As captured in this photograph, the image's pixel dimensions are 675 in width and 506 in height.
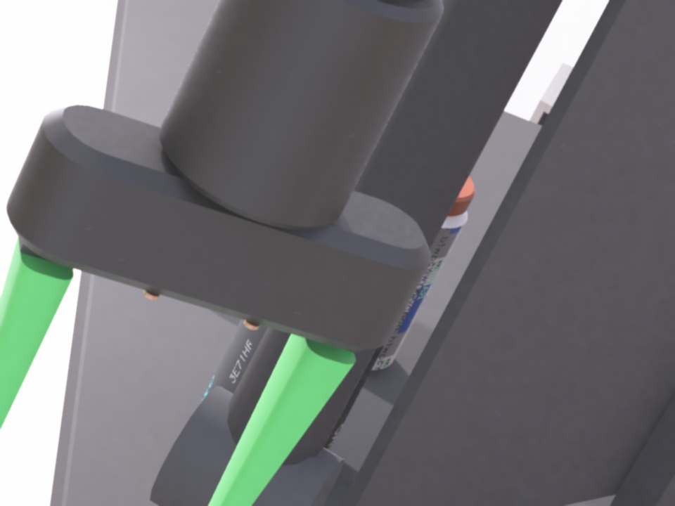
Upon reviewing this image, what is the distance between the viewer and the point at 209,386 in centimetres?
145.1

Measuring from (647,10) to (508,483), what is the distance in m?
0.31

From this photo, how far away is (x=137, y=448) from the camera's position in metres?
1.41

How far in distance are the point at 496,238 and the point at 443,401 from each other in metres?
0.10

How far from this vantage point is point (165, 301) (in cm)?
156.4

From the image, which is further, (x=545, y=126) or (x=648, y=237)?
(x=648, y=237)

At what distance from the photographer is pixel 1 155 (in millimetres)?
3630

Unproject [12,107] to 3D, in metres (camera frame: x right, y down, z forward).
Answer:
(-0.500, -0.223, 3.779)

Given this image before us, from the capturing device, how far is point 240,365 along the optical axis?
4.645ft

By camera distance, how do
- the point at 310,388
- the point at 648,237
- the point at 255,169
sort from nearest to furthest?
the point at 255,169 < the point at 310,388 < the point at 648,237

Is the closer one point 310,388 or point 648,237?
point 310,388

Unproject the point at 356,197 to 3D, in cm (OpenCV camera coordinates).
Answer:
(0.6, -1.8, 78.2)

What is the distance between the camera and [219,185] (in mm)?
729

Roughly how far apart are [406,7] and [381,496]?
1.825 feet

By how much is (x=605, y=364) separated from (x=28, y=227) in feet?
2.02

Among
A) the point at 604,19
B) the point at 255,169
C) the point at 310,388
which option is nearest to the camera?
the point at 255,169

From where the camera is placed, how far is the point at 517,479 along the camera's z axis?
1.32 m

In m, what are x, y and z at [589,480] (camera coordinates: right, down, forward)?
(0.142, 0.128, 1.381)

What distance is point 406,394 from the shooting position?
3.918ft

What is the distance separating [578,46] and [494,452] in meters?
3.17

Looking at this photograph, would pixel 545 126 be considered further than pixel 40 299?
Yes

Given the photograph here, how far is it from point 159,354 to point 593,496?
28.7 centimetres

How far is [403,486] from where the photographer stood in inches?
48.85
